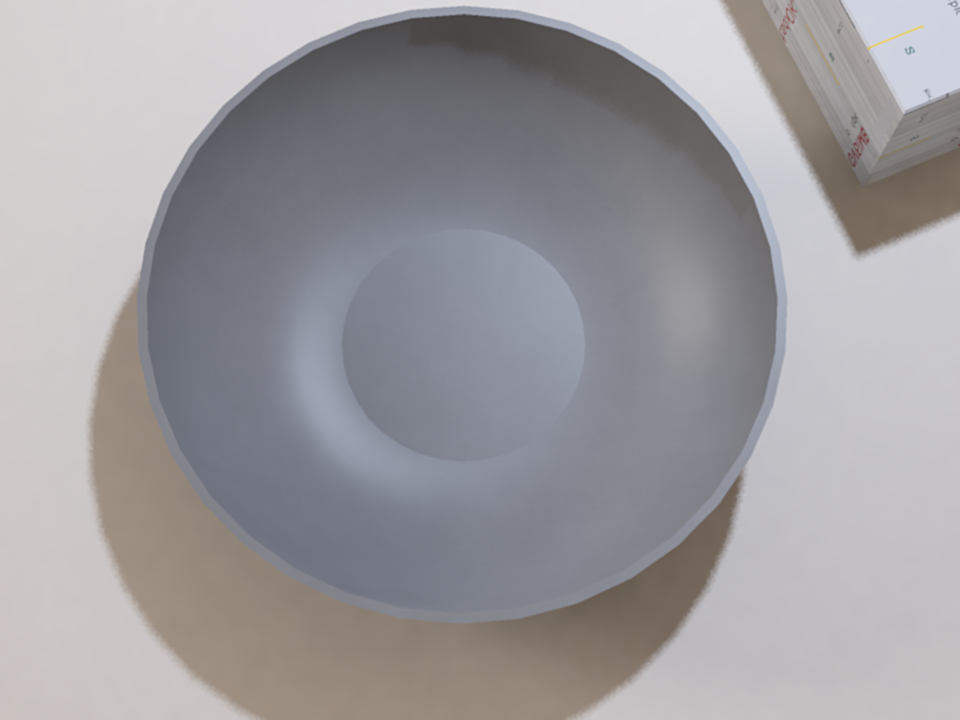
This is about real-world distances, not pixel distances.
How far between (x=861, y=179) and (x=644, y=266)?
8.3cm

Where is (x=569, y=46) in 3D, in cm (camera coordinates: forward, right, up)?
(53.8, 2.9, 10.1)

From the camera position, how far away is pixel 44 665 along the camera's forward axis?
52.5 cm

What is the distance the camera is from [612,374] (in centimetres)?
54.7

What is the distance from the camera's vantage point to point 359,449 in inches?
21.26

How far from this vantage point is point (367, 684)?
1.717ft

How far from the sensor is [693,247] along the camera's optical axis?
54.2cm

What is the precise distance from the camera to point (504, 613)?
0.480m

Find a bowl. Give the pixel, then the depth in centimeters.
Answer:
[462,314], 55.4 centimeters

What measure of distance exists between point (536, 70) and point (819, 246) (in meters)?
0.113

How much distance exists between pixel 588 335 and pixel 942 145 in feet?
0.449

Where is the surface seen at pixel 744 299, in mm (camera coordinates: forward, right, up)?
(525, 83, 19)

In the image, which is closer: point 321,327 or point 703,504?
point 703,504

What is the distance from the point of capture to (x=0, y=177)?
22.55 inches

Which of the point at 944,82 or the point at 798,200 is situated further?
the point at 798,200

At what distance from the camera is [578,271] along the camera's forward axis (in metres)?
0.558

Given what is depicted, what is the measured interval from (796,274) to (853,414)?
0.168 ft
